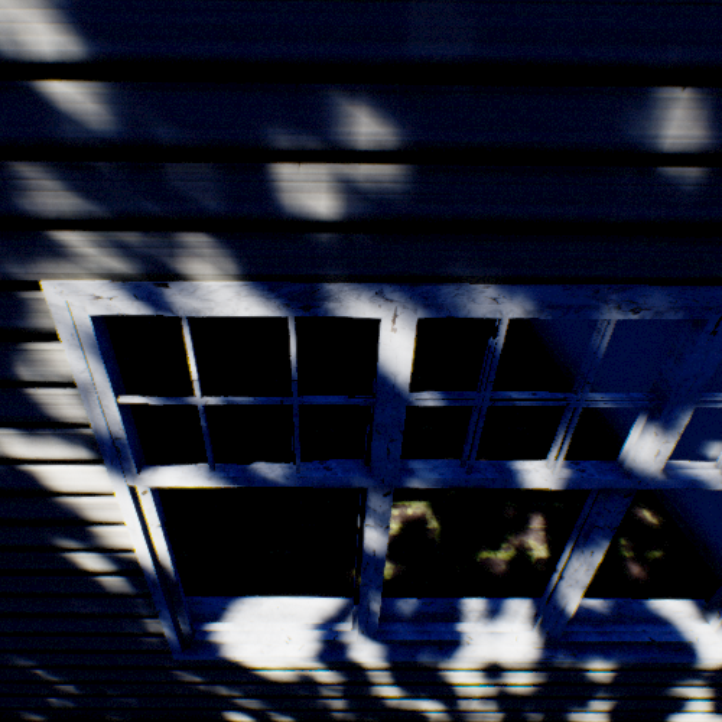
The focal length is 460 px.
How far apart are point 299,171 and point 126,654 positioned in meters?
2.52

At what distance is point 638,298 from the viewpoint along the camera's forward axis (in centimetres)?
133

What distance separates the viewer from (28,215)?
1114 mm

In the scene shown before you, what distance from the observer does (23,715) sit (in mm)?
2622

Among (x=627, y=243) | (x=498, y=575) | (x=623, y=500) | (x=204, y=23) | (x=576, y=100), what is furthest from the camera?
(x=498, y=575)

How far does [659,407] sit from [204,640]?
7.56 ft

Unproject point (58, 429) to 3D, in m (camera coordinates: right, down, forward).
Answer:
(-1.02, 0.23, 1.48)

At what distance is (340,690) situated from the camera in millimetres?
2573

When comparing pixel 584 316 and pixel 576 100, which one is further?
pixel 584 316

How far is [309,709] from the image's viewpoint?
2692mm

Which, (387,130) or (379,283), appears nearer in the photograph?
(387,130)

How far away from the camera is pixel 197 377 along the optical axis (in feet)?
4.64

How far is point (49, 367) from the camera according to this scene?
1354 mm

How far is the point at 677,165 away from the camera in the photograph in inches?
45.5

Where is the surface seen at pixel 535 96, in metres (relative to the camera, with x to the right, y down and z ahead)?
(0.38, -0.59, 1.05)

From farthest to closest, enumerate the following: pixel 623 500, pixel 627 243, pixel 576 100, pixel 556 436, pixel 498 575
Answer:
pixel 556 436 > pixel 498 575 > pixel 623 500 > pixel 627 243 > pixel 576 100

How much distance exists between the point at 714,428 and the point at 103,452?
14.4 feet

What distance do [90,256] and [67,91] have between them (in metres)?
0.38

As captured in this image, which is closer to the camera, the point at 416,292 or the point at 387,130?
the point at 387,130

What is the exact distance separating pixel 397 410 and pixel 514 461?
368cm

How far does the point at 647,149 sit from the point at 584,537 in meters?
1.55

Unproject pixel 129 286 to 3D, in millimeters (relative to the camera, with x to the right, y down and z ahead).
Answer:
(-633, -202, 1216)

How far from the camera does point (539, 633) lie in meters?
2.42
